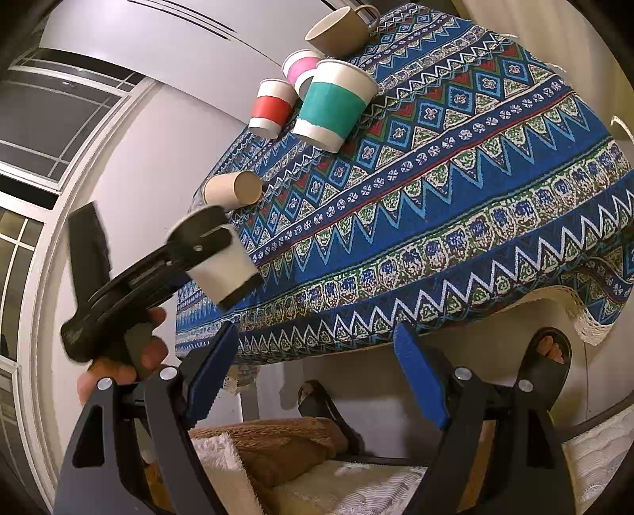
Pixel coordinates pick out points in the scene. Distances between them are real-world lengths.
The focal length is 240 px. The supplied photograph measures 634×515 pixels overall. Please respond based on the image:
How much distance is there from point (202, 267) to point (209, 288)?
2.1 centimetres

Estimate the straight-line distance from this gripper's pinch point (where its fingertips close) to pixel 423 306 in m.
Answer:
0.074

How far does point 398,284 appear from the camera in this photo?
16.4 centimetres

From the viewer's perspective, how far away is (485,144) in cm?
13.1

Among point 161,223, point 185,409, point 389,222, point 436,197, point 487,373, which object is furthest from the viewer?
point 161,223

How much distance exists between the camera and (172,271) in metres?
0.141

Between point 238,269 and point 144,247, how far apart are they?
83.4 centimetres

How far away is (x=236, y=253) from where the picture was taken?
20.7 cm

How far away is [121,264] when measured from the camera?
2.264ft

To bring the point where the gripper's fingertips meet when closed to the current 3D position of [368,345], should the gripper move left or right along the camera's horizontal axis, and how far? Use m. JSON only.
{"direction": "right", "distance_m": 0.043}

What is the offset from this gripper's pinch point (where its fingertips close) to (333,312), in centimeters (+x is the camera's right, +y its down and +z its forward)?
(1.5, 0.4, 7.0)

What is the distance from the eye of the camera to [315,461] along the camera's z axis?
0.395 m

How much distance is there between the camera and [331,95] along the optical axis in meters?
0.192

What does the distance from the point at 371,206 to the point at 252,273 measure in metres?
0.120

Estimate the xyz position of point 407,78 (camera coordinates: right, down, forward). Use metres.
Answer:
(0.103, -0.202, 0.194)

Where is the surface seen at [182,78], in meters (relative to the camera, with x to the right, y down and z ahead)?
(-0.828, -1.160, 1.024)

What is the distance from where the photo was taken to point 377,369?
22.44 inches

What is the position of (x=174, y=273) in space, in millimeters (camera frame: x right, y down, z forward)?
(-93, 7, 142)

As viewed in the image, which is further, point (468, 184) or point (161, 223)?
point (161, 223)

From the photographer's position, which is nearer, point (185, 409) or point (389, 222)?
point (185, 409)

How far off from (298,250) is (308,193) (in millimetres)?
69

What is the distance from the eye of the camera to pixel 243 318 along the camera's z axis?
29.7 cm

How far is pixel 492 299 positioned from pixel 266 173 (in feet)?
1.105

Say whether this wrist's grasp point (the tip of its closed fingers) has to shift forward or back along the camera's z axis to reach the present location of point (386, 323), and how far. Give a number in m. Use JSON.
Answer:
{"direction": "forward", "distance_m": 0.035}

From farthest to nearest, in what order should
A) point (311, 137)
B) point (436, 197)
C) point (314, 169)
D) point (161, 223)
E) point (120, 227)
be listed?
point (161, 223)
point (120, 227)
point (314, 169)
point (311, 137)
point (436, 197)

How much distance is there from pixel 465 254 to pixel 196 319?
17.68 inches

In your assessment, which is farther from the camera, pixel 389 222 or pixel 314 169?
pixel 314 169
